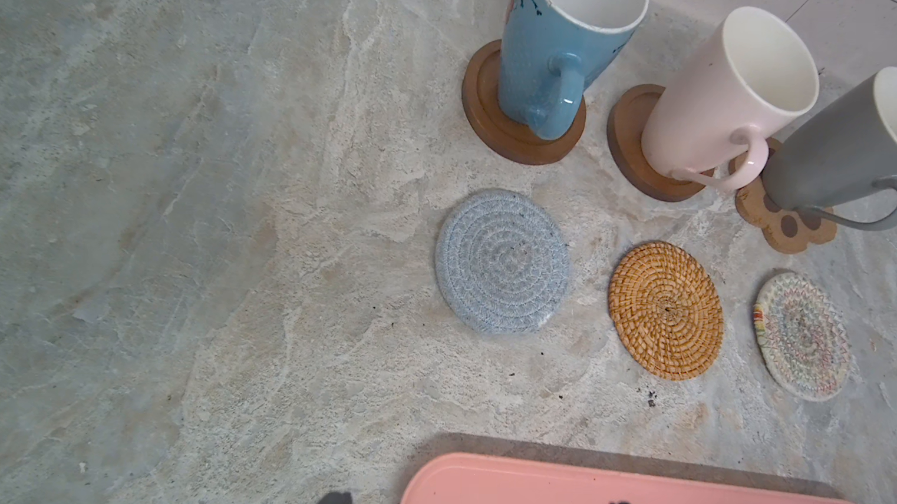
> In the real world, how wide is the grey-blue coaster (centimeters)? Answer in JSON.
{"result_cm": 10.5}
